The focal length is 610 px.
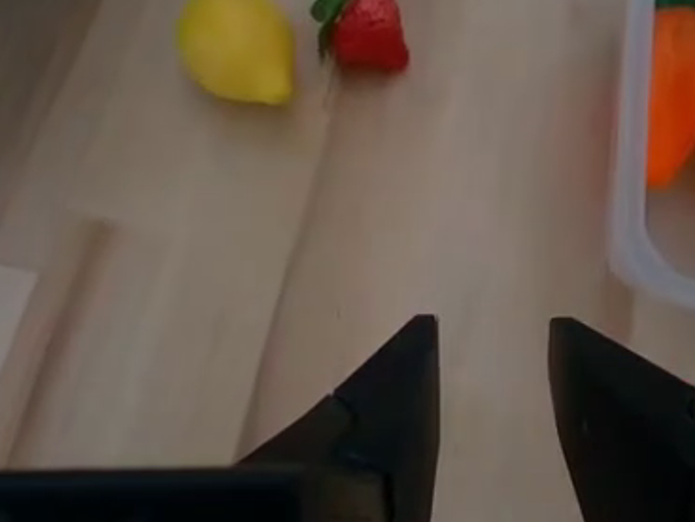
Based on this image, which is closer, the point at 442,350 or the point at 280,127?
the point at 442,350

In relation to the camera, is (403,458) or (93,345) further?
(93,345)

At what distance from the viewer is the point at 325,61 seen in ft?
0.910

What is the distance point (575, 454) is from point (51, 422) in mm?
213

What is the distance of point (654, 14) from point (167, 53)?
0.670ft

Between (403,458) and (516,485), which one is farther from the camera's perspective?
(516,485)

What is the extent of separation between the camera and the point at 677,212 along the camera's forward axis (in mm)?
244

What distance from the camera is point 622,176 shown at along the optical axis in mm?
189

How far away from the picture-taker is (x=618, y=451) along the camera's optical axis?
0.235 feet

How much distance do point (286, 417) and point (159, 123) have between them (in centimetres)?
13.5

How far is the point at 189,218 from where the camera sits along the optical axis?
262 mm

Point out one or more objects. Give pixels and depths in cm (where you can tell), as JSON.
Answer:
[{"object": "clear tupperware", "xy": [646, 269]}, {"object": "carrot", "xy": [684, 44], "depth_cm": 21.7}]

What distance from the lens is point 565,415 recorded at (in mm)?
93

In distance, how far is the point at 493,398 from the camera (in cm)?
23.6

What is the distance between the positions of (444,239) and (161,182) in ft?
0.394

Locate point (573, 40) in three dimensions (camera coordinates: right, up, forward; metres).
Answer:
(0.106, 0.104, 0.274)

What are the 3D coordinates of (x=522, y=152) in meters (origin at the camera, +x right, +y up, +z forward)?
(0.077, 0.048, 0.261)

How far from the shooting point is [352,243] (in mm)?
255
